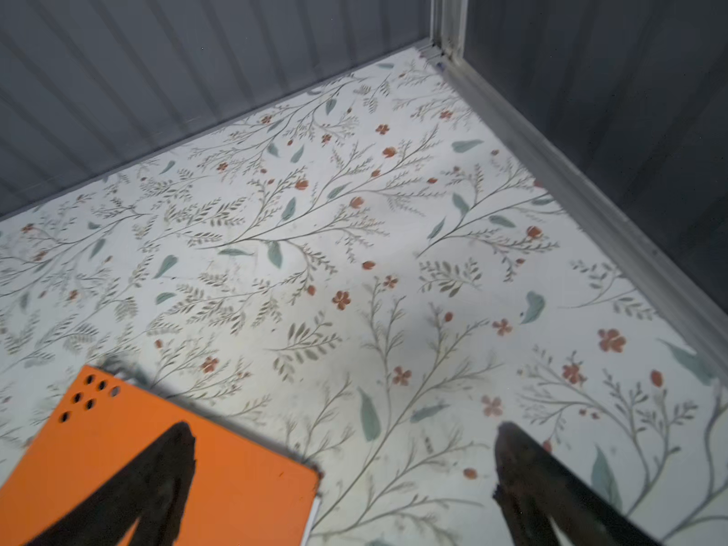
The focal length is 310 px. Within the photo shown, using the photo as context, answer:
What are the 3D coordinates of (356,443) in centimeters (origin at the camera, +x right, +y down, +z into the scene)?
(-0.6, 11.2, 21.8)

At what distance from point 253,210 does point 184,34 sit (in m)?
0.226

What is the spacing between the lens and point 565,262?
254 mm

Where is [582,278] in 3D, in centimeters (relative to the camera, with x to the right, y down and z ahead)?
(16.8, 0.4, 24.6)

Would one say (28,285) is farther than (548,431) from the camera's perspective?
Yes

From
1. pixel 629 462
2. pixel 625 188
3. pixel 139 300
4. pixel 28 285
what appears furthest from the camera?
pixel 28 285

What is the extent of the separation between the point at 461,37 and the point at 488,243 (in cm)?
28.8

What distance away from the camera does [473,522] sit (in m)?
0.188

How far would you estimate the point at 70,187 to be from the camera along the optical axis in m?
0.439

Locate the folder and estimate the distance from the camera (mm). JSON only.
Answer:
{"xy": [245, 487], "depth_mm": 214}

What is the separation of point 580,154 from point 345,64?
326mm

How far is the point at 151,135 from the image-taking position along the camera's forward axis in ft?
1.395

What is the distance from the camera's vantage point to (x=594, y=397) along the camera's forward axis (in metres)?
0.208

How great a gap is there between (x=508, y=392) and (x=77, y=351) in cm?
39.4

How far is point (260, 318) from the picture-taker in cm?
27.6

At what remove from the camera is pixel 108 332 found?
0.297 m

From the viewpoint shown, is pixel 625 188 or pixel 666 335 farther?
pixel 625 188

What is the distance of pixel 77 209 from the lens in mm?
412
